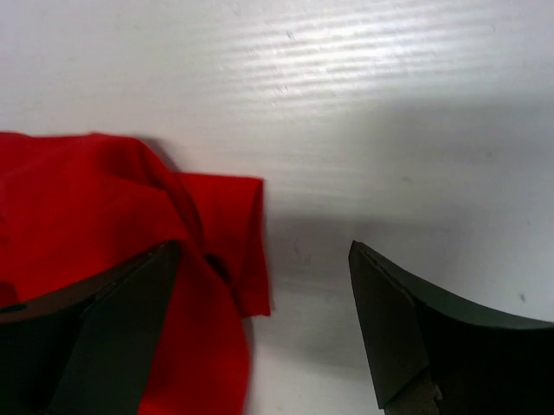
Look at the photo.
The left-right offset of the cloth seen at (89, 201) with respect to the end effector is 2.5 inches to the left.
